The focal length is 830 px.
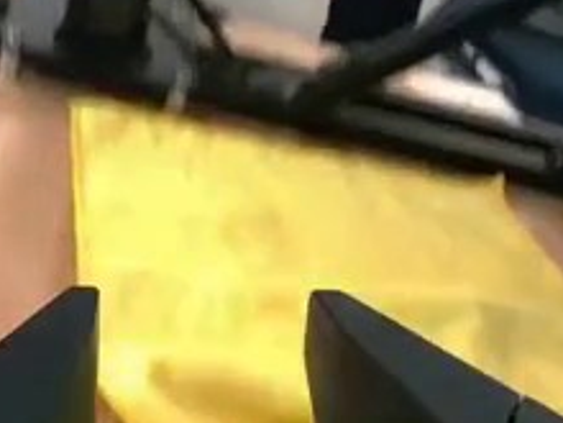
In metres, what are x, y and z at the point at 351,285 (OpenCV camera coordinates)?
(0.032, 0.036, 0.418)

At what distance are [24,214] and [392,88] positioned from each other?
1.044ft

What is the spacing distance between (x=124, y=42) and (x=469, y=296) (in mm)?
254

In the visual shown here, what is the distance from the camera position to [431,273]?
17.93 inches

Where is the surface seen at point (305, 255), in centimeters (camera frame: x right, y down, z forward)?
(1.0, 2.2, 42.8)

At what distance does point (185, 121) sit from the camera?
1.656ft

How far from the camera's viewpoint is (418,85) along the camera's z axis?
0.64 meters

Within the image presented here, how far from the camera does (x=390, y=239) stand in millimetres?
471

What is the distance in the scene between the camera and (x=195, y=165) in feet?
1.53

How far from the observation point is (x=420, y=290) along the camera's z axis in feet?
1.43

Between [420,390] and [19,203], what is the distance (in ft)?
1.09

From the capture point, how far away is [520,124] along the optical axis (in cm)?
63.5

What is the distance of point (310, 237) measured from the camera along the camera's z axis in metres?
0.45

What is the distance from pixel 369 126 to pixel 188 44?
0.13 metres

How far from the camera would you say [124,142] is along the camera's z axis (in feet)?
1.50

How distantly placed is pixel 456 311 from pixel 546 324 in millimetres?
53

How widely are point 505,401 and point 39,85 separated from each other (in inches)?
17.55

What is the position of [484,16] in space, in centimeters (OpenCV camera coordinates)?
(12.3, -12.1, 53.5)
